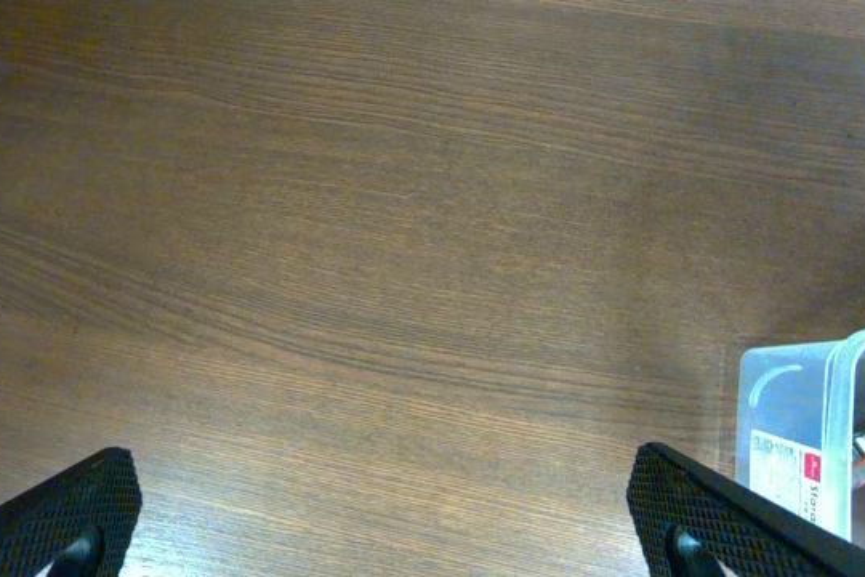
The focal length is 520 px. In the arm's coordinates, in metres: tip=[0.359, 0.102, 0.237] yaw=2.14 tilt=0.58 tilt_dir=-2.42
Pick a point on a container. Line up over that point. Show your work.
Container: pixel (819, 387)
Going straight down, the gripper lands at: (422, 386)
Offset right in the picture ≈ 0.186 m
Offset up in the picture ≈ 0.008 m
Picture right, in the arm's axes = (cos(yaw), sin(yaw)) = (cos(2.14), sin(2.14)) = (-0.539, 0.842)
Picture up, in the arm's axes = (-sin(yaw), cos(yaw)) = (-0.842, -0.539)
Move = offset right · picture right + offset up · picture up = 0.186 · (-0.539, 0.842) + 0.008 · (-0.842, -0.539) = (-0.107, 0.152) m
New position = tip + move = (0.359, 0.102) + (-0.107, 0.152) = (0.252, 0.254) m
Length of the move = √((-0.107)² + 0.152²) = 0.186 m
Lined up already (within 0.02 m)? 0.186 ≥ 0.02, so no
